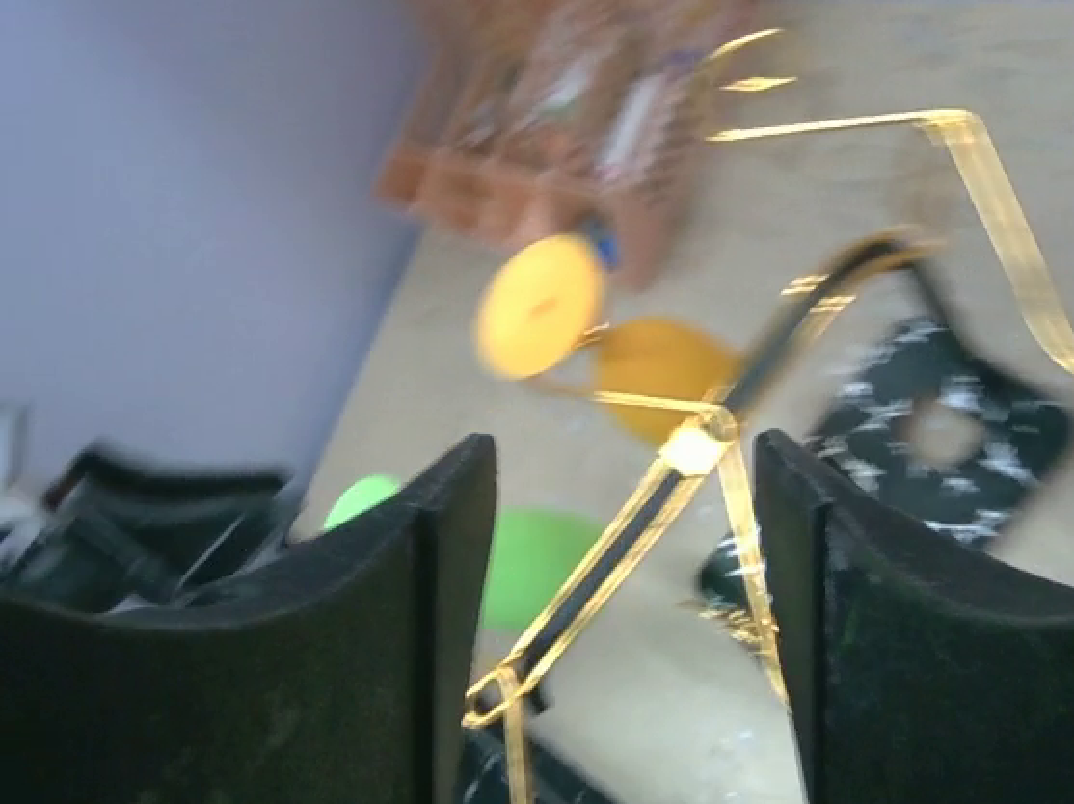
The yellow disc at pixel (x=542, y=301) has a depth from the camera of 15.2 inches.
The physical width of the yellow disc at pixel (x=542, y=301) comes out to 3.2 inches.
